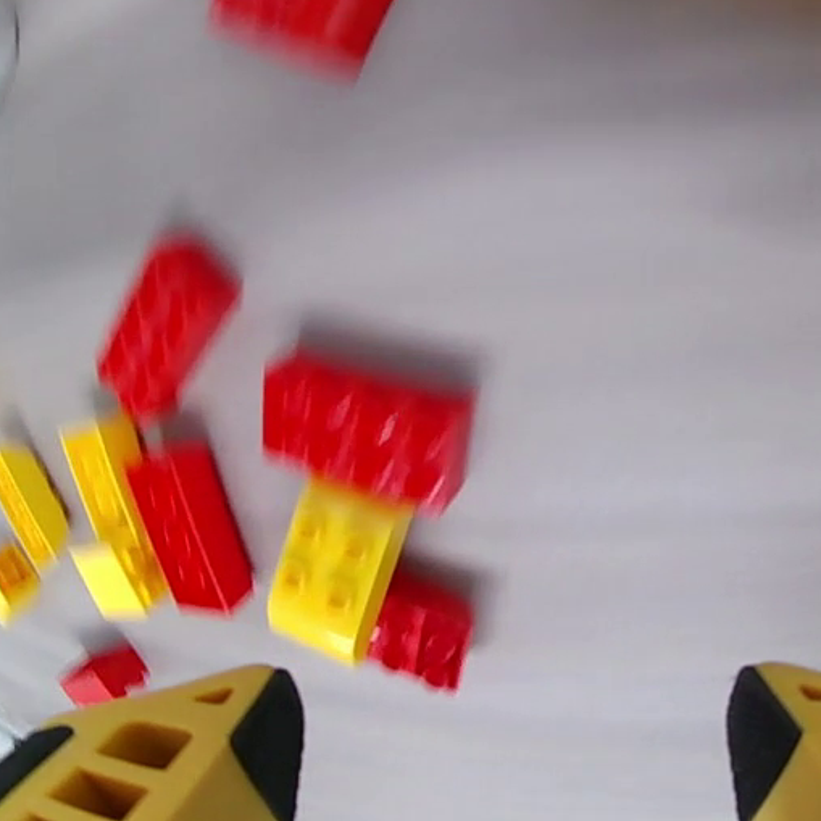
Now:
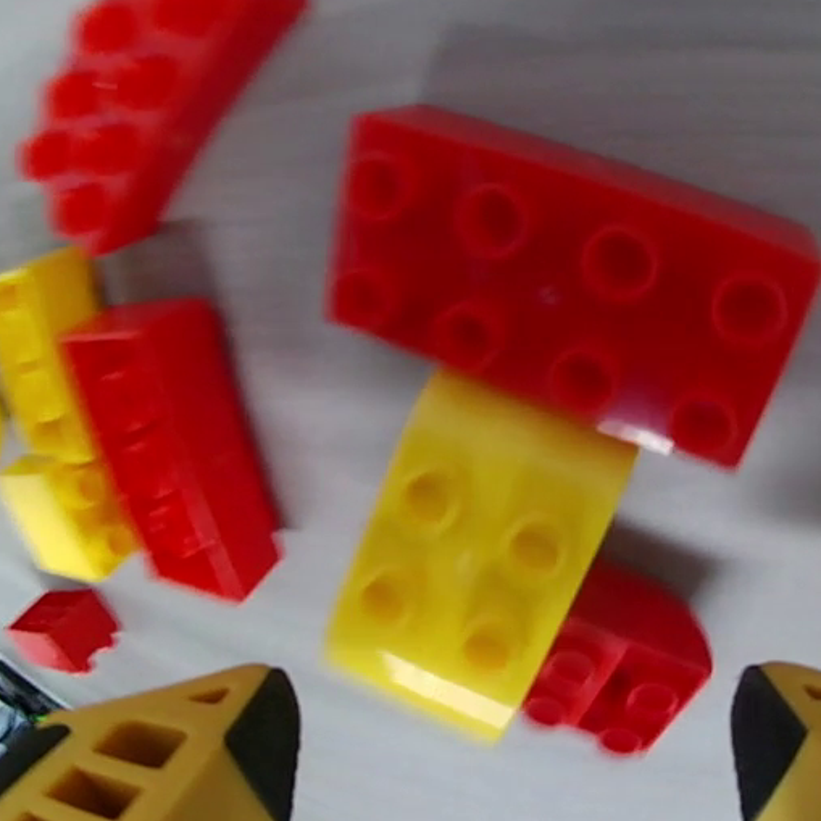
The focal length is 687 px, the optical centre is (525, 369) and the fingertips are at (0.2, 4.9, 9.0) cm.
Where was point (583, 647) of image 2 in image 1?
[401, 615]
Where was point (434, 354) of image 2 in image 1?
[305, 469]
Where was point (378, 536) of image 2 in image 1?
[289, 553]
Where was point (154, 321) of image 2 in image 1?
[177, 456]
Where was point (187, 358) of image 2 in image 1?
[196, 478]
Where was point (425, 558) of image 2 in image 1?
[308, 563]
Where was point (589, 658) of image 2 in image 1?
[405, 622]
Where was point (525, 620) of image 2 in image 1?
[353, 588]
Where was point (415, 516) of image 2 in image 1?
[303, 542]
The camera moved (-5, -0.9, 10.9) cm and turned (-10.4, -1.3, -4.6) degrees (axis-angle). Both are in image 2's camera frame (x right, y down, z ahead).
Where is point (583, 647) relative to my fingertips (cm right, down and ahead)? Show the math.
Same point in image 1: (401, 615)
Lens distortion: too large to triangulate
Estimated depth ~ 10.9 cm
Right of the camera ~ 1.0 cm
Down from the camera ~ 4.7 cm
From the fingertips = (right, down, depth) - fingertips = (1.0, 4.7, 10.9) - (0.2, 4.9, 9.0) = (0.8, -0.2, 1.9) cm
Between the fingers? no
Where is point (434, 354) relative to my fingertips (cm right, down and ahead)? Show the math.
Same point in image 1: (305, 469)
Lens distortion: too large to triangulate
Estimated depth ~ 9.0 cm
Right of the camera = (x - centre x) * depth / focal length = (434 - 525) * 9.0 / 687 = -1.2 cm
Down from the camera = (y - centre y) * depth / focal length = (354 - 369) * 9.0 / 687 = -0.2 cm
From the fingertips = (right, down, depth) - fingertips = (-1.2, -0.2, 9.0) - (0.2, 4.9, 9.0) = (-1.4, -5.1, 0.0) cm
Between the fingers? no
